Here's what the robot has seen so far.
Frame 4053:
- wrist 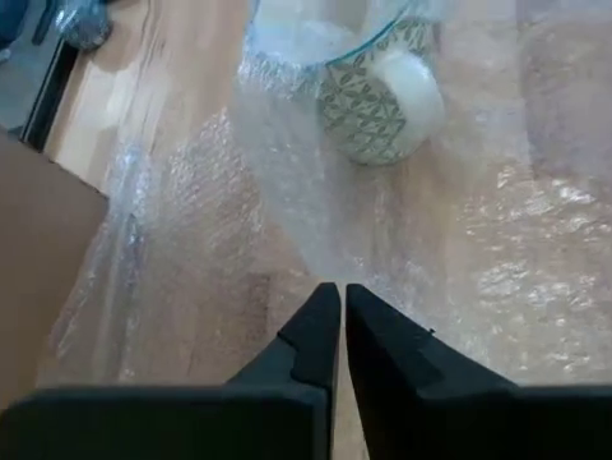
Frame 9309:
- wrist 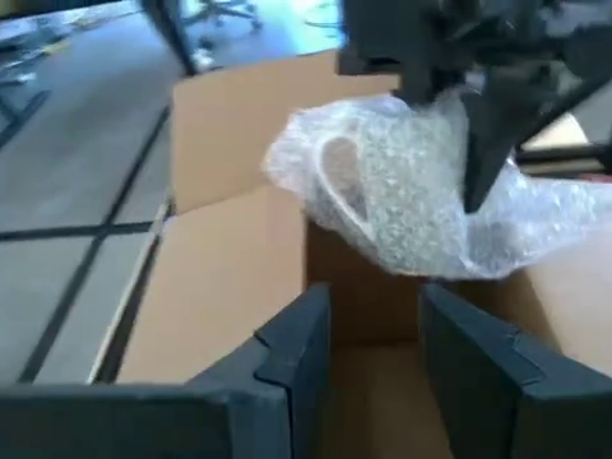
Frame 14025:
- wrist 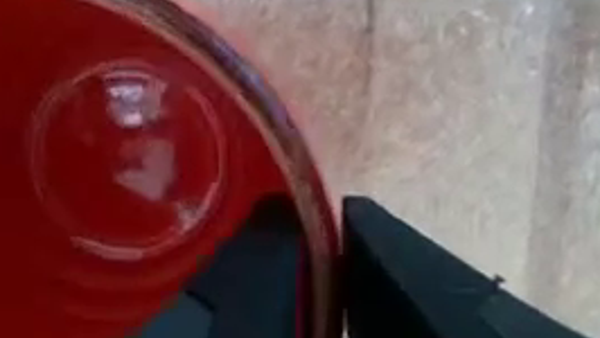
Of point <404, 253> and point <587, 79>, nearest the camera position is point <404, 253>.
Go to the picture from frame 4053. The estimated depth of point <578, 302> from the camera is 19.8 centimeters.
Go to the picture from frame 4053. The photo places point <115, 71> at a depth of 47.7 centimeters.
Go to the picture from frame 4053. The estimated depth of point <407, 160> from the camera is 26.6 centimeters.
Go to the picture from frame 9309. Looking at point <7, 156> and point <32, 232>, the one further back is point <7, 156>.
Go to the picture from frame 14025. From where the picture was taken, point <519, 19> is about 18.4 centimeters away.
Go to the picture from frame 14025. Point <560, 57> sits 18.7 centimeters from the camera.
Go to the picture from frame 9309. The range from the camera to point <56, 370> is 159.0 centimeters.
